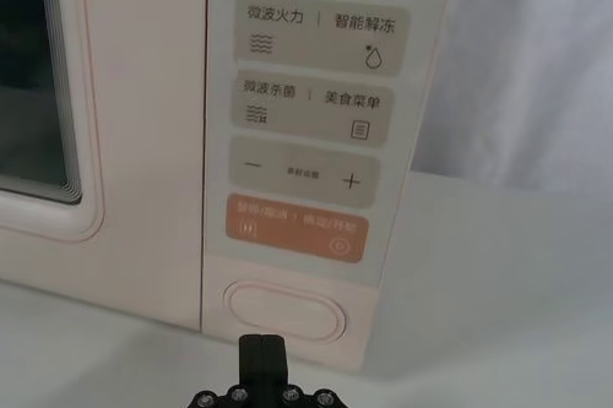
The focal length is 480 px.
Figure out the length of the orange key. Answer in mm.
About 59mm
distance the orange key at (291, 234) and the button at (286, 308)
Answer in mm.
About 41mm
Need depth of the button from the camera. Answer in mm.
About 224mm
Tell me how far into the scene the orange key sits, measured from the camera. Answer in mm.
About 205mm
